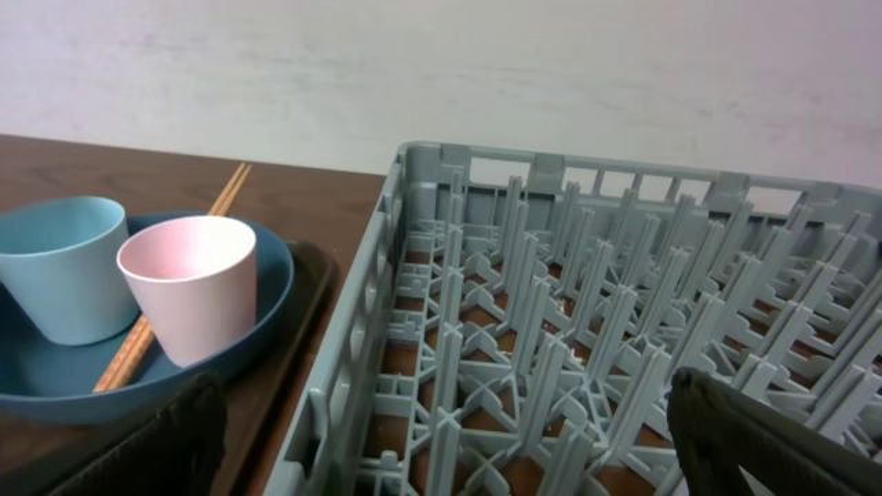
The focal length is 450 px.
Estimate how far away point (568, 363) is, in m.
0.323
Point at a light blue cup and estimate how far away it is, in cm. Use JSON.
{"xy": [62, 234], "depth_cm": 30.3}
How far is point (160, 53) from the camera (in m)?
0.549
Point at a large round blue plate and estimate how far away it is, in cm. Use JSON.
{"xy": [50, 372], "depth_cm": 28.6}
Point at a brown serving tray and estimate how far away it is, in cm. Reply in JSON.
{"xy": [29, 438], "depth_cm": 25.1}
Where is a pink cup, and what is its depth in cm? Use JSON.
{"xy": [188, 263], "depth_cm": 30.5}
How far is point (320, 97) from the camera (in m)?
0.559
